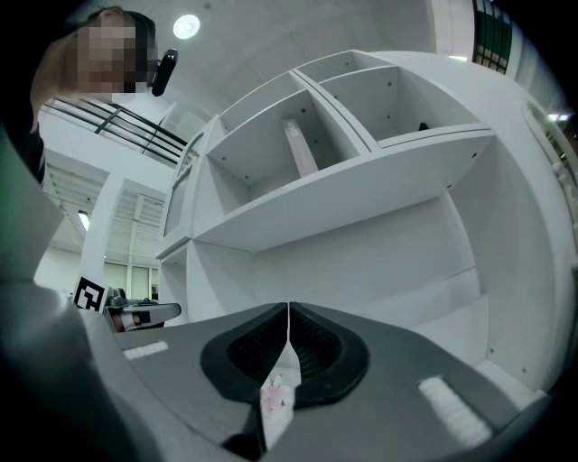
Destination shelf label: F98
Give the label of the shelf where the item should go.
F98
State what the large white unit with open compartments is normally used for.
storing or displaying items
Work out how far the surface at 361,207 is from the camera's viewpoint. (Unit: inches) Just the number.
11.7
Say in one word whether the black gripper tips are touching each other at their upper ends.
yes
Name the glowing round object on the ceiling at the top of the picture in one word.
light
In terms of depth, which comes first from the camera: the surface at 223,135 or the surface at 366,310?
surface at 366,310
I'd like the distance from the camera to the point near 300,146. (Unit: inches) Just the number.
11.1
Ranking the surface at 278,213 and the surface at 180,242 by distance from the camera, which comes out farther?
surface at 180,242
